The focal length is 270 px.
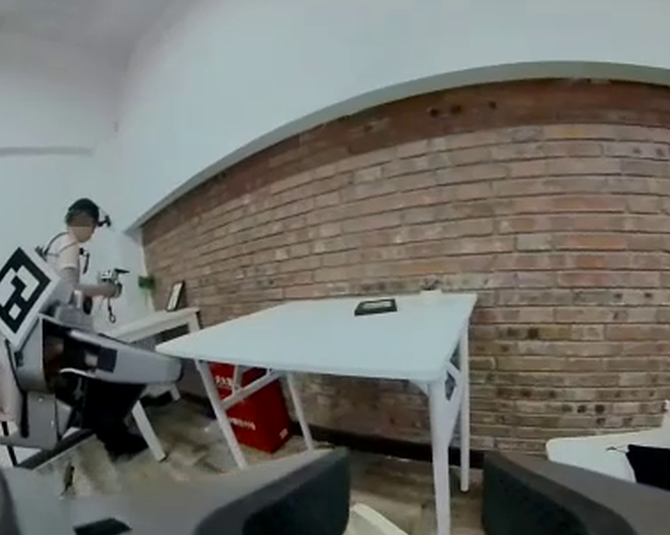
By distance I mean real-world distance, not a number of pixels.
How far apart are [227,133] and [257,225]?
43.5 centimetres

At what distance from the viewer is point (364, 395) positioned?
106.2 centimetres

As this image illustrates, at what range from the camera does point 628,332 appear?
48.8 cm

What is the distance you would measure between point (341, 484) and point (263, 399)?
1.36m

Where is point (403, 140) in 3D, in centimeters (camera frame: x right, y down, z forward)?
(21.5, -44.8, 89.8)

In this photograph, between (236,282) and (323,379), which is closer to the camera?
(323,379)

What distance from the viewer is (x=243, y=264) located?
1.40 m

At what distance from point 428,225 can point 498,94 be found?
0.50m

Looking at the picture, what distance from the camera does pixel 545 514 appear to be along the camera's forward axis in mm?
34

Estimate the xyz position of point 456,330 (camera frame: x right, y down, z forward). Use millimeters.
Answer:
(209, 107, 423)

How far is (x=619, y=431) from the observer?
0.47 m

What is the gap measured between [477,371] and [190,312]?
5.340ft

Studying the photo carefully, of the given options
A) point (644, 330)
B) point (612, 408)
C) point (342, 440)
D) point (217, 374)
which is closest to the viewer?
point (644, 330)

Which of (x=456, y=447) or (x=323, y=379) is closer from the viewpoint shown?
(x=456, y=447)

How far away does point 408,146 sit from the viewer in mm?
889

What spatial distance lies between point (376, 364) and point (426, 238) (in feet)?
2.07

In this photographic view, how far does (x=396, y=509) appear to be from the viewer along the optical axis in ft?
2.30

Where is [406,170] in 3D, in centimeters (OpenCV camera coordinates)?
(23.2, -33.9, 89.8)

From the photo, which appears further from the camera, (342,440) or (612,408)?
(342,440)

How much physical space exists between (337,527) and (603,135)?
1043mm

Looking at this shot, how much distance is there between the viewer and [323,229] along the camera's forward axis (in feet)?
3.62

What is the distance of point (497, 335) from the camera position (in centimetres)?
74.4

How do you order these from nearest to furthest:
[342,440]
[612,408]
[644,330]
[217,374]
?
[644,330] → [612,408] → [342,440] → [217,374]
